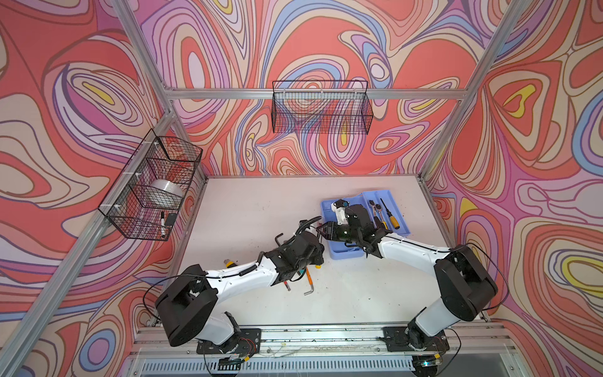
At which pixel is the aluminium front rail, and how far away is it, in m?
(499, 336), 0.774 m
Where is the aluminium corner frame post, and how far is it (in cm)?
(514, 11), 72.1 cm
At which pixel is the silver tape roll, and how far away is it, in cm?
(166, 184), 75.4 cm
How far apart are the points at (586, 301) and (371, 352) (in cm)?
55.2
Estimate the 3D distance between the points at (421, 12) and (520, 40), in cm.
31.8
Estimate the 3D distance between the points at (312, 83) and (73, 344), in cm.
106.9
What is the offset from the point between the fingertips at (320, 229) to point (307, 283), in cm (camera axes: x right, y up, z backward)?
-4.8, -20.5, 1.1
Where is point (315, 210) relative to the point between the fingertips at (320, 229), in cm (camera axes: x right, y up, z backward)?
-0.7, 6.3, -21.4
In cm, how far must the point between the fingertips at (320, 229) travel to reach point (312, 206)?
23.5
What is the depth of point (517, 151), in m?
0.722
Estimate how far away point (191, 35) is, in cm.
78.5
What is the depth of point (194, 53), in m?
0.825
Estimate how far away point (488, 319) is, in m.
0.842
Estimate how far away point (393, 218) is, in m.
0.920
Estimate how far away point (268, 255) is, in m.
0.612
